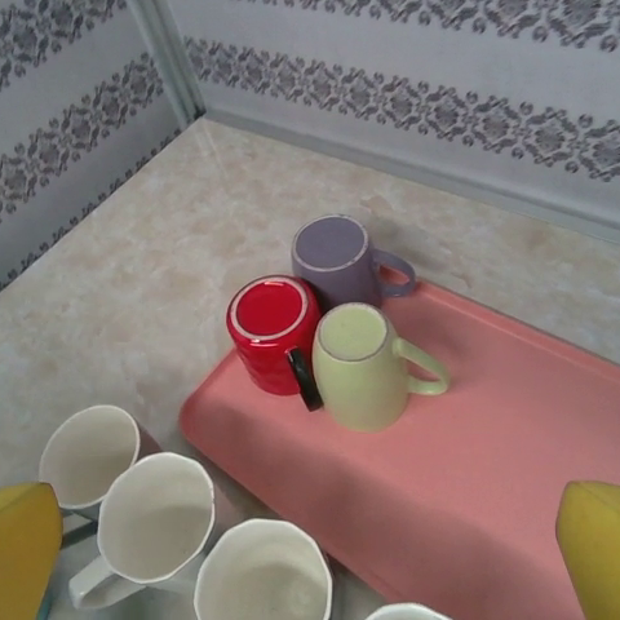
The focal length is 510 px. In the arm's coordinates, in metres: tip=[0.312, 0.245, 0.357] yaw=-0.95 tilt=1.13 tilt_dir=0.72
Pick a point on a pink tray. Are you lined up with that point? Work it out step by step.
Pink tray: at (513, 439)
Going straight down, the gripper lands: below the image
Gap right in the image: about 0.112 m
Gap up in the image: about 0.153 m
Image right, in the arm's axes = (cos(yaw), sin(yaw)) = (cos(-0.95), sin(-0.95)) = (0.582, -0.813)
Image up, in the arm's axes = (-sin(yaw), cos(yaw)) = (0.813, 0.582)
Move = gap right * image right + gap up * image up = 0.112 * (0.582, -0.813) + 0.153 * (0.813, 0.582) = (0.190, -0.002) m
New position = tip + move = (0.312, 0.245) + (0.190, -0.002) = (0.502, 0.243) m
Length of the move = sqrt(0.190^2 + (-0.002)^2) = 0.190 m
Lined up (within 0.02 m)? 0.190 >= 0.02, so no
